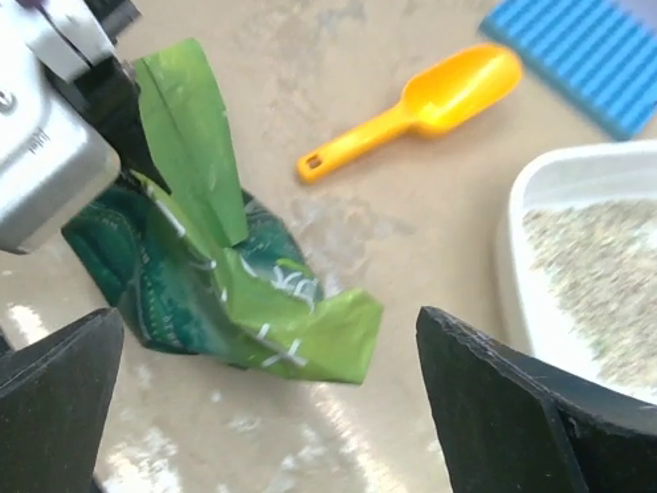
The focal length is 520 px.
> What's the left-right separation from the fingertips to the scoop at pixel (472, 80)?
It's 7.0 in to the right.
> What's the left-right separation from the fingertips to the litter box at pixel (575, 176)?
It's 10.5 in to the right.
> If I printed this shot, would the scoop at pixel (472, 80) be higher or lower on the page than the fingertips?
The scoop at pixel (472, 80) is higher in the shot.
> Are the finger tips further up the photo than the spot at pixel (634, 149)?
No.
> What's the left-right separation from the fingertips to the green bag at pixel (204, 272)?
It's 1.4 in to the left.
